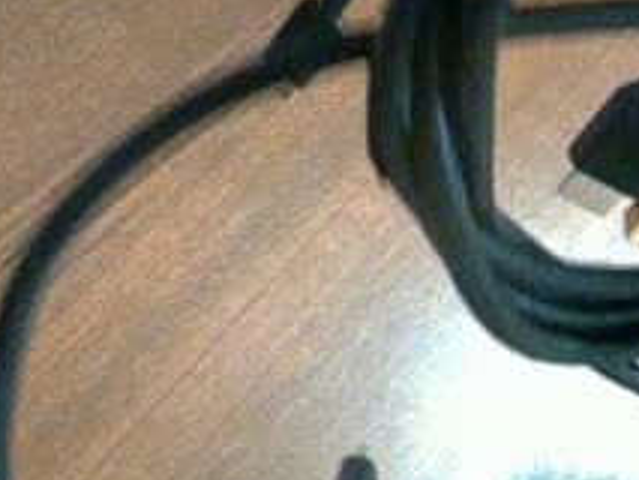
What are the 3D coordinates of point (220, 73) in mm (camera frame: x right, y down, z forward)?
(-49, -83, 482)

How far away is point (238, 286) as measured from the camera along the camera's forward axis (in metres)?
0.445

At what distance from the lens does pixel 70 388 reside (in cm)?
40.5

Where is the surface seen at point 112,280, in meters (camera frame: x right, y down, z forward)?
(-0.091, 0.017, 0.427)

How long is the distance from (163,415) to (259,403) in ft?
0.139

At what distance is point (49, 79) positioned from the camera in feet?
1.486

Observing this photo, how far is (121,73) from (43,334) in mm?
133

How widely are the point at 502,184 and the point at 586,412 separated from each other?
0.123 meters

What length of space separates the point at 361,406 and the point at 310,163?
0.398ft

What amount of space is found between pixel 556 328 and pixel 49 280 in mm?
297

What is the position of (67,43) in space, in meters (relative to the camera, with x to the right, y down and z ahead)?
(-0.120, -0.094, 0.462)

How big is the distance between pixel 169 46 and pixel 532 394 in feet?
0.804

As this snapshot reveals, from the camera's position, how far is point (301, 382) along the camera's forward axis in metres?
0.437

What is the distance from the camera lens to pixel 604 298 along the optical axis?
0.167m

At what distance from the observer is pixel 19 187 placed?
43.0 centimetres

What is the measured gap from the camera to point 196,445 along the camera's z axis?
1.355 ft

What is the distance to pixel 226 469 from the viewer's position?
41.3 cm

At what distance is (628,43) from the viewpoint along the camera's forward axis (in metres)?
0.578
